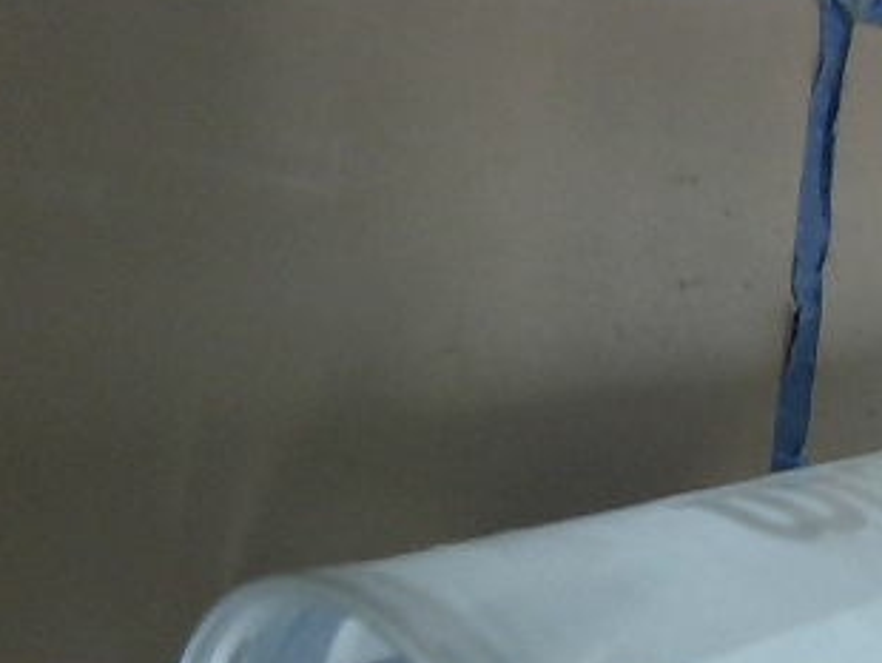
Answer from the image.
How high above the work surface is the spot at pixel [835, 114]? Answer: 0.0 cm
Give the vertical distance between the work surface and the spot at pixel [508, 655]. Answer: 5.3 cm
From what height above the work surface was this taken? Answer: 14.1 cm
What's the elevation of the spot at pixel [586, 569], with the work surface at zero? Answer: 4.5 cm
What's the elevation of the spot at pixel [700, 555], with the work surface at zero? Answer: 4.8 cm
